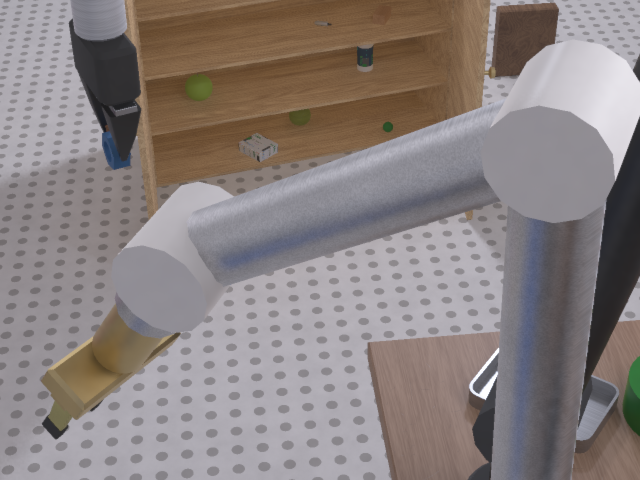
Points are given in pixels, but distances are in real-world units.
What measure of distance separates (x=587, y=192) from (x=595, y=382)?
719 millimetres

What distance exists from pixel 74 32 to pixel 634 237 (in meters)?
0.514

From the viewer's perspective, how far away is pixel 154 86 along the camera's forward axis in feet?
9.753

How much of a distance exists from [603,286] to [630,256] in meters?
0.036

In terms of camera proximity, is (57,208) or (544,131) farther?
(57,208)

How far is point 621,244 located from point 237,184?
2094 mm

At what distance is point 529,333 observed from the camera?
0.675 metres

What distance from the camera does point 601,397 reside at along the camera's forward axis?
1260 millimetres

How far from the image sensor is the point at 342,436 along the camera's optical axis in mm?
2197

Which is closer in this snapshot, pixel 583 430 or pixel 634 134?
pixel 634 134

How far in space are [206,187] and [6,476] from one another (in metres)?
1.533

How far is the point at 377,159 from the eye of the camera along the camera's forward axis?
0.656 meters

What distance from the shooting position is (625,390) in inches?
48.76

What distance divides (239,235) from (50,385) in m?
0.235

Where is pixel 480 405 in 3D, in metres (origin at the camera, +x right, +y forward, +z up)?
(0.178, 1.246, -0.183)

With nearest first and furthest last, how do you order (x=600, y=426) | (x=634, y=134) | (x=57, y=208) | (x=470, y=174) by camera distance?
(x=470, y=174) < (x=634, y=134) < (x=600, y=426) < (x=57, y=208)

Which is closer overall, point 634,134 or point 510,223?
point 510,223

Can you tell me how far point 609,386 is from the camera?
1.254 m

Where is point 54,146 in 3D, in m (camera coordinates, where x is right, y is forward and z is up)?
(-0.721, 3.050, 0.254)

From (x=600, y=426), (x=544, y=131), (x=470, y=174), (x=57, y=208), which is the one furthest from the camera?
(x=57, y=208)

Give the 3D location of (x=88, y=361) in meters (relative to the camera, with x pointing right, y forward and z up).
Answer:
(-0.176, 0.855, -0.092)

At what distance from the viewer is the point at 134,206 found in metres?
2.822

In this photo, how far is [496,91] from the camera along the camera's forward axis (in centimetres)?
325.0
